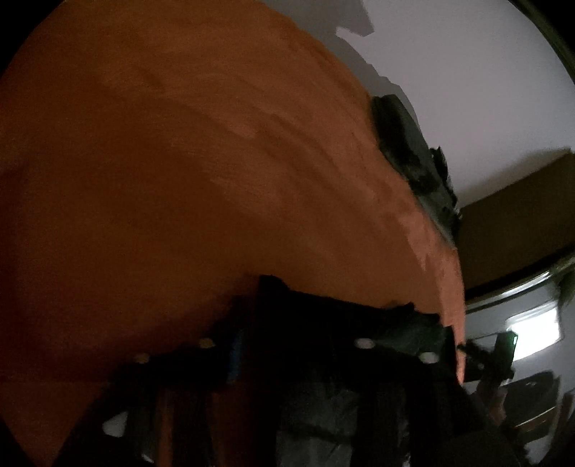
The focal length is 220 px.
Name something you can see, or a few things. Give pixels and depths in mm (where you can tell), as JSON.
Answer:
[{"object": "rust-orange cover", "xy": [179, 161]}, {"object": "white wall", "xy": [467, 72]}, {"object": "dark grey garment", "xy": [406, 143], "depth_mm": 382}, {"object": "brown box", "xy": [520, 215]}, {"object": "black garment", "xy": [334, 308]}]

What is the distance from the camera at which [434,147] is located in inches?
35.03

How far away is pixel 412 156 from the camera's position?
1.253ft

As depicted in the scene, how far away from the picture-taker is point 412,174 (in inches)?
15.90

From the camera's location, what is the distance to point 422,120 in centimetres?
80.5
